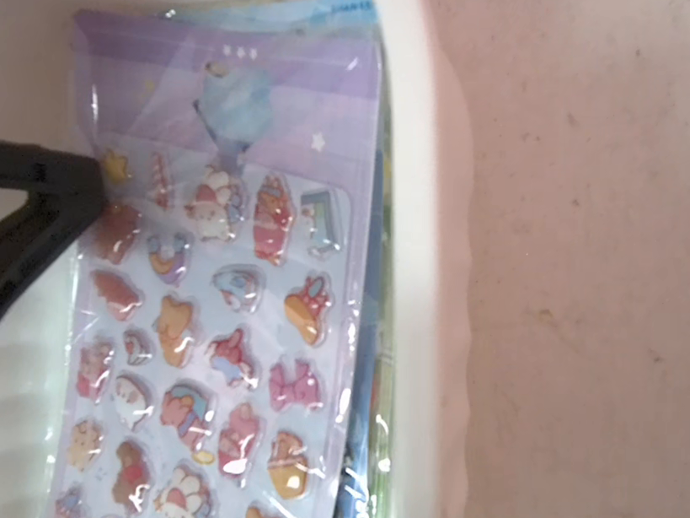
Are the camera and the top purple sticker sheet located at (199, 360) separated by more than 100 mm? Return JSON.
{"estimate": true}
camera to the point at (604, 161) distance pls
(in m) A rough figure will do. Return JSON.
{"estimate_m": 0.12}
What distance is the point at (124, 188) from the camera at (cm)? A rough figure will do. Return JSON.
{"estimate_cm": 17}
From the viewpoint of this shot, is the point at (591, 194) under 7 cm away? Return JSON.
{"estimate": false}
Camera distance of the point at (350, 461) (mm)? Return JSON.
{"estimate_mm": 139}
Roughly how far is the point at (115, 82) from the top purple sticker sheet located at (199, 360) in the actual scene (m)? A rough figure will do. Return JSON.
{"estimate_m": 0.07}
